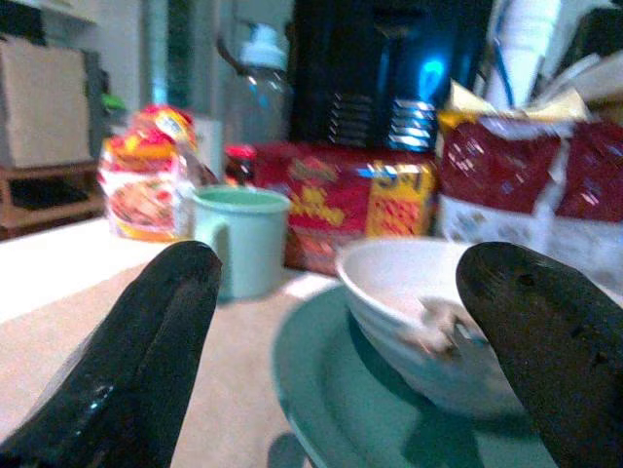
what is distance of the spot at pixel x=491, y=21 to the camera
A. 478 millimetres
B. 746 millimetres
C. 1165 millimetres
A
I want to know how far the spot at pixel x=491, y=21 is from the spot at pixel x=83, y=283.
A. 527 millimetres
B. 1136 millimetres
A
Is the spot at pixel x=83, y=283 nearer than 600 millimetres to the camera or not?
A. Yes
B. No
A
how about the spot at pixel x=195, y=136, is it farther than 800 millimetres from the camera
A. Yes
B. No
B
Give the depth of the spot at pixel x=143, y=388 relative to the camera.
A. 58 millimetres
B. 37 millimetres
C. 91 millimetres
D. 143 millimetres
A
